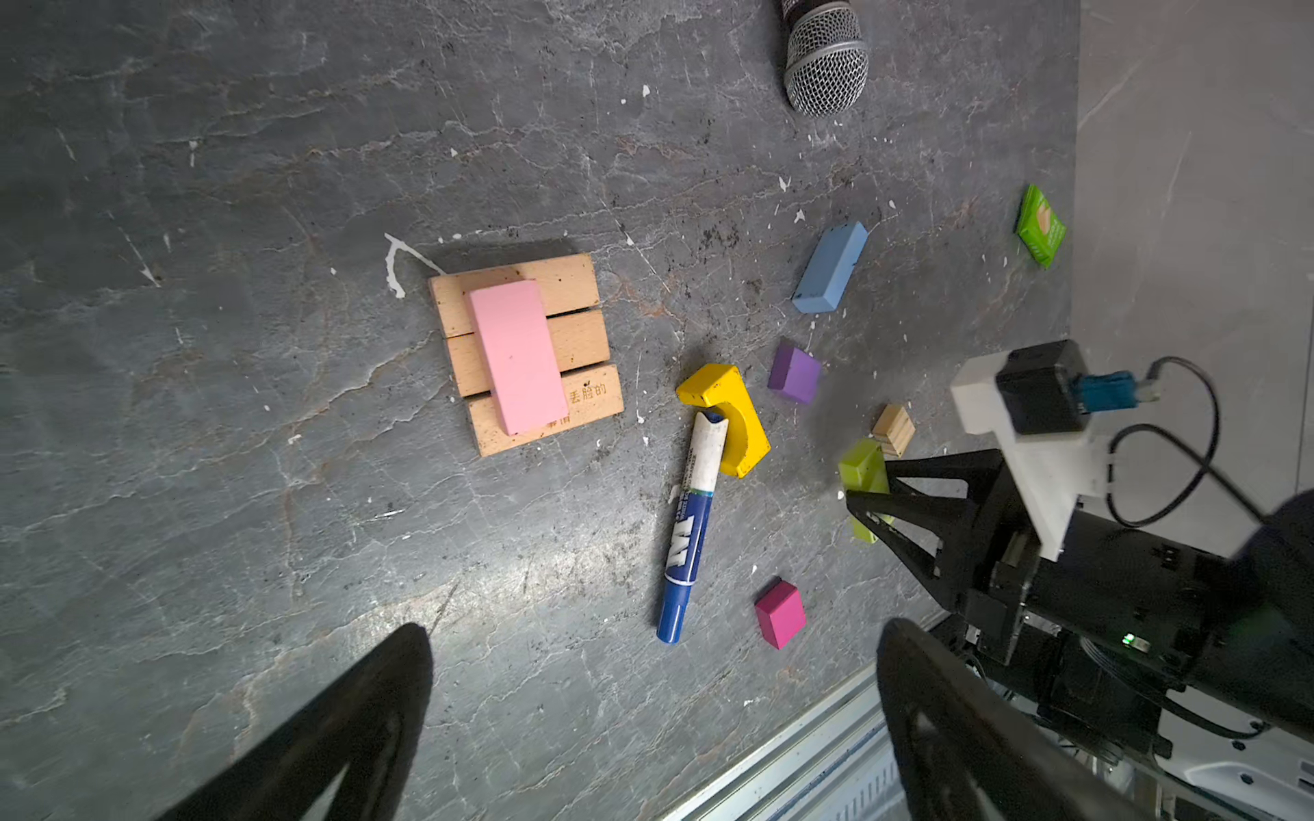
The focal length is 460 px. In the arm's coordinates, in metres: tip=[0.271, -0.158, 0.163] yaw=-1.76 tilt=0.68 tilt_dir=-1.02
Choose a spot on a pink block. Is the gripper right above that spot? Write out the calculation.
Pink block: pixel (508, 315)
Where the gripper would land: (490, 491)
Gap right in the picture: about 0.001 m
Gap up in the picture: about 0.078 m
Picture right, in the arm's axes = (cos(yaw), sin(yaw)) = (cos(-1.76), sin(-1.76)) = (-0.188, -0.982)
Picture up, in the arm's axes = (-sin(yaw), cos(yaw)) = (0.982, -0.188)
Move = gap right * picture right + gap up * picture up = 0.001 * (-0.188, -0.982) + 0.078 * (0.982, -0.188) = (0.076, -0.016) m
Target = tip + move = (0.271, -0.158) + (0.076, -0.016) = (0.347, -0.174) m
Length of the move = sqrt(0.076^2 + (-0.016)^2) = 0.078 m
Lined up (within 0.02 m)? 0.078 >= 0.02, so no
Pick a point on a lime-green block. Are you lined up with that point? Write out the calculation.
Lime-green block: pixel (864, 477)
Where the gripper would land: (490, 491)
Gap right in the picture: about 0.228 m
Gap up in the picture: about -0.010 m, ignoring height (the point only appears above the landing spot because of the viewpoint)
Picture right, in the arm's axes = (cos(yaw), sin(yaw)) = (cos(-1.76), sin(-1.76)) = (-0.188, -0.982)
Picture up, in the arm's axes = (-sin(yaw), cos(yaw)) = (0.982, -0.188)
Move = gap right * picture right + gap up * picture up = 0.228 * (-0.188, -0.982) + (-0.010) * (0.982, -0.188) = (-0.053, -0.222) m
Target = tip + move = (0.271, -0.158) + (-0.053, -0.222) = (0.218, -0.380) m
Length of the move = sqrt((-0.053)^2 + (-0.222)^2) = 0.228 m
Lined up (within 0.02 m)? 0.228 >= 0.02, so no
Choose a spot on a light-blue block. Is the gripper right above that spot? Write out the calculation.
Light-blue block: pixel (823, 283)
Where the gripper would land: (490, 491)
Gap right in the picture: about 0.209 m
Gap up in the picture: about 0.110 m
Picture right, in the arm's axes = (cos(yaw), sin(yaw)) = (cos(-1.76), sin(-1.76)) = (-0.188, -0.982)
Picture up, in the arm's axes = (-sin(yaw), cos(yaw)) = (0.982, -0.188)
Move = gap right * picture right + gap up * picture up = 0.209 * (-0.188, -0.982) + 0.110 * (0.982, -0.188) = (0.069, -0.226) m
Target = tip + move = (0.271, -0.158) + (0.069, -0.226) = (0.340, -0.384) m
Length of the move = sqrt(0.069^2 + (-0.226)^2) = 0.236 m
Lined up (within 0.02 m)? 0.236 >= 0.02, so no
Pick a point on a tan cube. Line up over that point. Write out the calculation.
Tan cube: pixel (892, 425)
Where the gripper would land: (490, 491)
Gap right in the picture: about 0.311 m
Gap up in the picture: about 0.014 m
Picture right, in the arm's axes = (cos(yaw), sin(yaw)) = (cos(-1.76), sin(-1.76)) = (-0.188, -0.982)
Picture up, in the arm's axes = (-sin(yaw), cos(yaw)) = (0.982, -0.188)
Move = gap right * picture right + gap up * picture up = 0.311 * (-0.188, -0.982) + 0.014 * (0.982, -0.188) = (-0.045, -0.308) m
Target = tip + move = (0.271, -0.158) + (-0.045, -0.308) = (0.226, -0.466) m
Length of the move = sqrt((-0.045)^2 + (-0.308)^2) = 0.311 m
Already lined up (within 0.02 m)? 0.311 >= 0.02, so no
